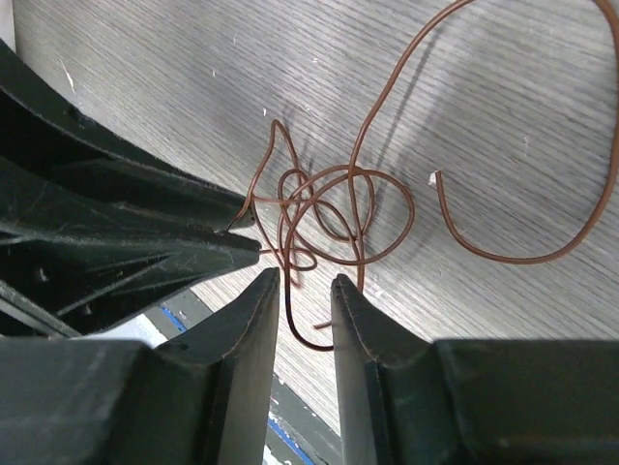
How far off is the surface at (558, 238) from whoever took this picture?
4 inches.
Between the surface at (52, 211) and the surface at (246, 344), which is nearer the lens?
The surface at (246, 344).
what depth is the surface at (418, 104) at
5 inches.
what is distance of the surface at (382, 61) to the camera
5 inches.
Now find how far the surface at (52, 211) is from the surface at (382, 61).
4 inches.
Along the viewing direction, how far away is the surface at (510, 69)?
4 inches.
